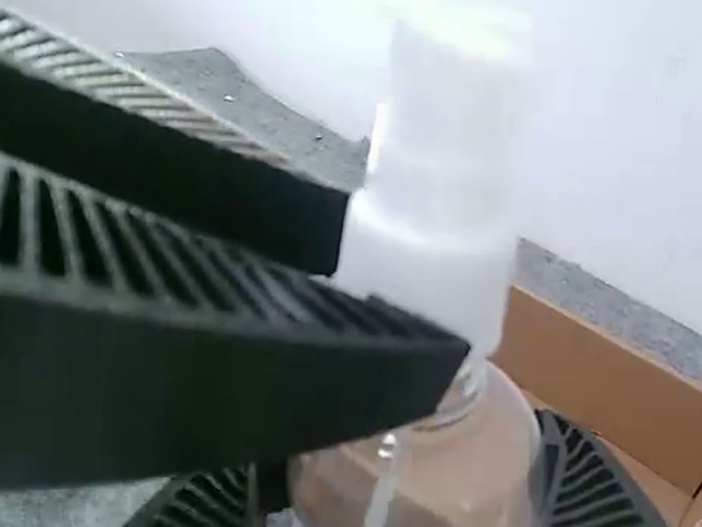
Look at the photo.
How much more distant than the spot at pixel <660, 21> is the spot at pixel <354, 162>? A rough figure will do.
Approximately 163 mm.
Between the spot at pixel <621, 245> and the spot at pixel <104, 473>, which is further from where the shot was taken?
The spot at pixel <621, 245>.
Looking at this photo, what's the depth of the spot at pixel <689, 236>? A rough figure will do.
Approximately 404 mm.
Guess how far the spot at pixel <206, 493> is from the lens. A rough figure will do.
Approximately 103 mm.
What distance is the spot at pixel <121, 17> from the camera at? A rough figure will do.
Approximately 776 mm.
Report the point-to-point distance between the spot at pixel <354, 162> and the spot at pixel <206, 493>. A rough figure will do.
Approximately 462 mm.
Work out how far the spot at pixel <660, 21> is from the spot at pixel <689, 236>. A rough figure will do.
Approximately 127 mm.
